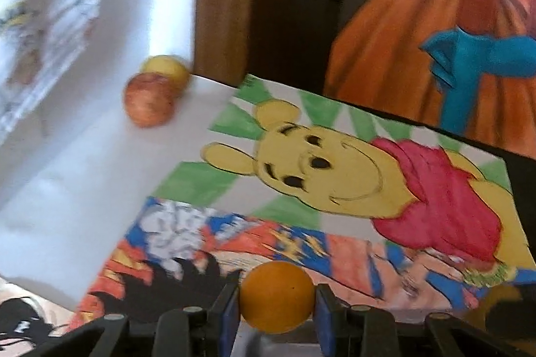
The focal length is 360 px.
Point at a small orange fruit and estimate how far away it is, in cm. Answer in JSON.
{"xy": [276, 298], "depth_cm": 14.1}
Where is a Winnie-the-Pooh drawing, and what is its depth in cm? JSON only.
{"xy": [351, 179], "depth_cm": 36.9}
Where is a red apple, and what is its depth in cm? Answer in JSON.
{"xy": [150, 97], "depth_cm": 36.7}
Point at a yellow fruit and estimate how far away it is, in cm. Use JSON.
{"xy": [167, 68], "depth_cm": 41.0}
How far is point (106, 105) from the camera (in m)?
0.403
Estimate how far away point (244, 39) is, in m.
0.444
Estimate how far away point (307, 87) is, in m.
0.701
